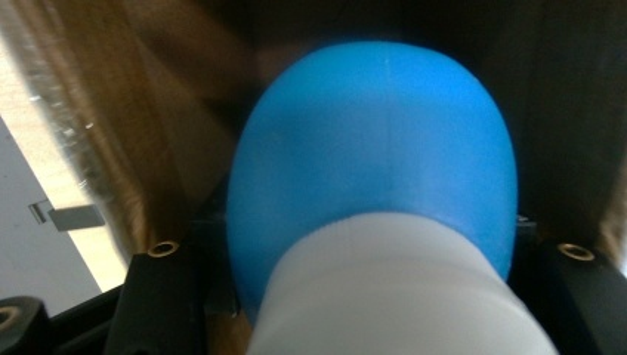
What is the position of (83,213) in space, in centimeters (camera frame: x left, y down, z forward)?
(19.8, 3.1, 27.4)

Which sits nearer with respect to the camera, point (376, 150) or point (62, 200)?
point (376, 150)

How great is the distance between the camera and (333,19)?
0.192m

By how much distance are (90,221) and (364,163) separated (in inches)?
11.48

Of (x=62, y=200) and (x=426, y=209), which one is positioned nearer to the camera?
(x=426, y=209)

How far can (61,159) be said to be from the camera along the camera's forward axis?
25.4cm

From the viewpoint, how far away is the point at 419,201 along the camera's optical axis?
7.2cm

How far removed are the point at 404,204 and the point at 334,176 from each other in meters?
0.017

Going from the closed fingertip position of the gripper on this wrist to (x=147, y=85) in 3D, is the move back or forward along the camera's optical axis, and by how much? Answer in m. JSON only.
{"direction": "back", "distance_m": 0.034}

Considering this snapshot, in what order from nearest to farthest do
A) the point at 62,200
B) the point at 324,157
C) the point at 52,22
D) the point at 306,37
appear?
the point at 52,22
the point at 324,157
the point at 306,37
the point at 62,200

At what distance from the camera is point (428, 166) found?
72mm

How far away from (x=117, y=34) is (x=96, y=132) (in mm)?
23

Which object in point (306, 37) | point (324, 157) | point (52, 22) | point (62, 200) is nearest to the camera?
point (52, 22)

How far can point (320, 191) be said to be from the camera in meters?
0.073

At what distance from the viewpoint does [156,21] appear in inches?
3.37

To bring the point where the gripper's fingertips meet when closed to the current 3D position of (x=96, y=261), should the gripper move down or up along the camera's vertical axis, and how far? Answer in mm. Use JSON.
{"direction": "down", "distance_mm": 70}

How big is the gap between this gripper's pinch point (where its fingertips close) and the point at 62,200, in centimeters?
27.3

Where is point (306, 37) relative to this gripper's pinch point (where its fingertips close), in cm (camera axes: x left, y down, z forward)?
(1.4, -9.3, 8.3)

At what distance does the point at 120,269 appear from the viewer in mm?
295

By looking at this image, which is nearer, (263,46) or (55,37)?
(55,37)

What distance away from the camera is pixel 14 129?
9.71 inches

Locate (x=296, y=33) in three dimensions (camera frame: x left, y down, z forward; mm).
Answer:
(11, -88, 195)

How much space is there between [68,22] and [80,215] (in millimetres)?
276

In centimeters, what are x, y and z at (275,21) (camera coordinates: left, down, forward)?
(2.3, -9.4, 19.2)

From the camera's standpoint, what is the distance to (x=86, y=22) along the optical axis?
60 mm

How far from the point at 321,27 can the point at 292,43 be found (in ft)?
0.067
